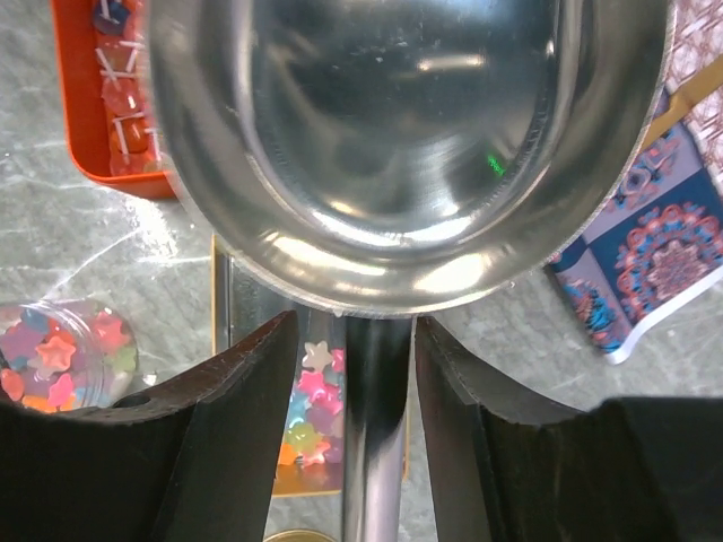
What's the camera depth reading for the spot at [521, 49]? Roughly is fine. Roughly 5 inches
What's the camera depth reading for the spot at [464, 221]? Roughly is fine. Roughly 6 inches
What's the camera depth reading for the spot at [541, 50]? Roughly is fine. Roughly 5 inches
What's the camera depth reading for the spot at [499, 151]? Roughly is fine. Roughly 5 inches
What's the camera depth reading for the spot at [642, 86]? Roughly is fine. Roughly 5 inches
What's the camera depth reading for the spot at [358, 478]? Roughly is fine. Roughly 5 inches
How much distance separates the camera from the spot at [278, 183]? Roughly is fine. Roughly 5 inches
